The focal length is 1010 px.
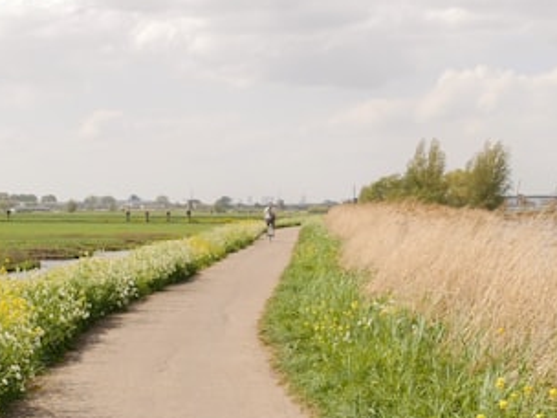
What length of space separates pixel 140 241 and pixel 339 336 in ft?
204

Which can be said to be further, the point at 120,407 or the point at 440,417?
the point at 120,407

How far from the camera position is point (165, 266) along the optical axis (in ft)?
99.2

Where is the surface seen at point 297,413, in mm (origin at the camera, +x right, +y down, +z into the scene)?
(190, 2296, 11459)

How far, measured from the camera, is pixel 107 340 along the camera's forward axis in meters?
17.3

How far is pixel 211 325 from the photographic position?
1962 cm

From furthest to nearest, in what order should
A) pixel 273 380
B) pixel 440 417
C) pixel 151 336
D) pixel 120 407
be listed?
pixel 151 336 > pixel 273 380 > pixel 120 407 > pixel 440 417

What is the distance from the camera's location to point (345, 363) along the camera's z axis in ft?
41.1

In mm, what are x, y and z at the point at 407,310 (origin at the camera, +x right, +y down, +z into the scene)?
(1724, 1433, 14599)

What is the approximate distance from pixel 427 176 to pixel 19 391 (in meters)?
68.2

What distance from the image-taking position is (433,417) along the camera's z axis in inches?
370

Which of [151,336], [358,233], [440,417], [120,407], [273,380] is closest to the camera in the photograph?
[440,417]

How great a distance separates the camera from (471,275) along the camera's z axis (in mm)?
14349

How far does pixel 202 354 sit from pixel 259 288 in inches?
494

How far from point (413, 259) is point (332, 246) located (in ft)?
68.3

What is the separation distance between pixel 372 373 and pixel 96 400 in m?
3.22

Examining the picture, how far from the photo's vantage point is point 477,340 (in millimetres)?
11560

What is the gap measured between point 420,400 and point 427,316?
12.5 feet

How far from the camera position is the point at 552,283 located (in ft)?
38.5

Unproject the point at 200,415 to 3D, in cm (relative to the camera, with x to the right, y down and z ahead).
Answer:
(-87, 229, 1115)

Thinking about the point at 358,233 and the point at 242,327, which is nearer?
the point at 242,327

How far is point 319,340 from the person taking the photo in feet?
48.0
